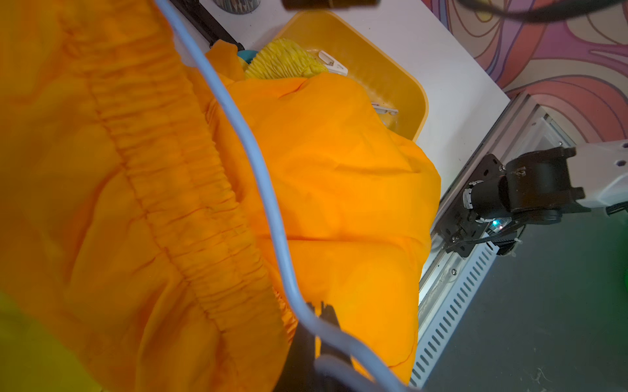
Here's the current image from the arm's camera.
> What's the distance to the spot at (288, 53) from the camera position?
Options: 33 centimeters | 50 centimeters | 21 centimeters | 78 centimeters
21 centimeters
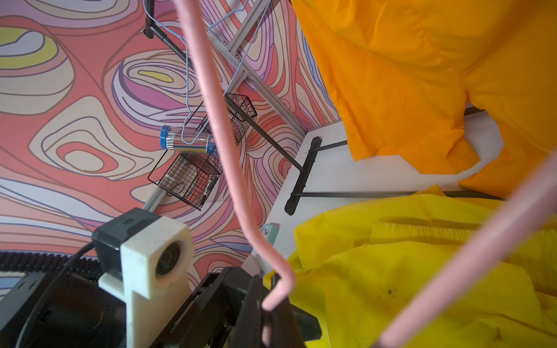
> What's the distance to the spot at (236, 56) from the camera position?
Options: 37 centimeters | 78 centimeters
78 centimeters
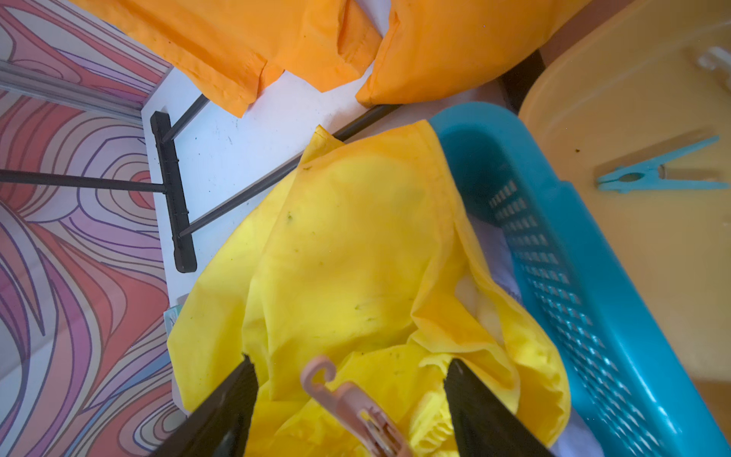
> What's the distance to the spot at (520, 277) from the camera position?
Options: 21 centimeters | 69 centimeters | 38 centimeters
21 centimeters
